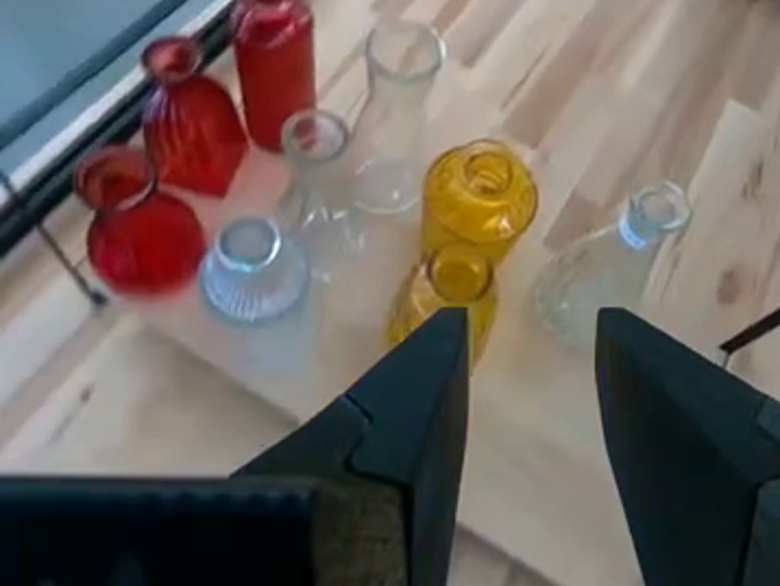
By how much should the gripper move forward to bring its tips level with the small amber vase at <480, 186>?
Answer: 307 millimeters
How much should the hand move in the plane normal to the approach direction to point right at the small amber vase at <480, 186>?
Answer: left: 9 millimeters, down: 71 millimeters
